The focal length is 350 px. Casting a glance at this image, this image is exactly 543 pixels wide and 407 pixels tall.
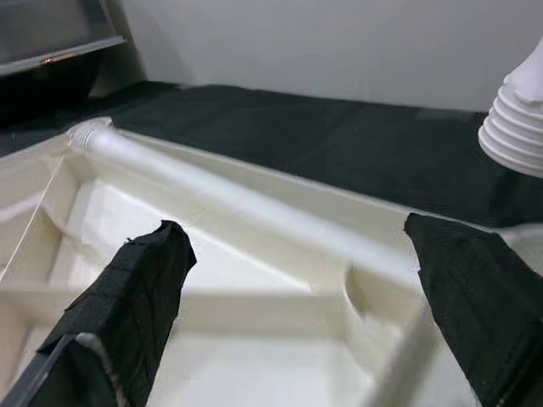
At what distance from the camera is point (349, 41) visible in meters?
0.43

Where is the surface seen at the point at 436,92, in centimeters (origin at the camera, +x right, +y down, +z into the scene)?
(19.1, -12.8, 40.2)

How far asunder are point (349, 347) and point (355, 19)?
39.2 centimetres

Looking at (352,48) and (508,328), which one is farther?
(352,48)

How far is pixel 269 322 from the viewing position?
0.18m

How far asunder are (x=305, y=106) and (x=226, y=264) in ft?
1.01

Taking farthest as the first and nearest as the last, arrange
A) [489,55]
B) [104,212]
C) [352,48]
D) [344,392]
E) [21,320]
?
1. [352,48]
2. [489,55]
3. [104,212]
4. [21,320]
5. [344,392]

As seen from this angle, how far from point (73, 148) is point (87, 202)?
0.11 m

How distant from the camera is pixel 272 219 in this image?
226 millimetres

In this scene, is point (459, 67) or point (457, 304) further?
point (459, 67)

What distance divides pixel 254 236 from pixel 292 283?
46 mm

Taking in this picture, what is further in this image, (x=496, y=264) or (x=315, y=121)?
(x=315, y=121)

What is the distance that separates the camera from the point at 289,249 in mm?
204

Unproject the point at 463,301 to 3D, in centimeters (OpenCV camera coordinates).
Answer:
(4.2, 2.2, 7.6)

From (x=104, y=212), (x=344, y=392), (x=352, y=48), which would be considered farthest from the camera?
(x=352, y=48)

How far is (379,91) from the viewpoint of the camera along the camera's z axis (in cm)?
44.3

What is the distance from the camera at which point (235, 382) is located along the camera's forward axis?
6.24 inches

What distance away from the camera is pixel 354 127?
383 millimetres

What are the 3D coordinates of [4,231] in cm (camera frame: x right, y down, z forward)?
(-20.4, 2.3, 25.7)

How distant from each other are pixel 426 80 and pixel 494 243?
38.7 centimetres

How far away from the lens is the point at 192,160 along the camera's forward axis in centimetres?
29.4

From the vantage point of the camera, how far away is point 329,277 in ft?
0.60
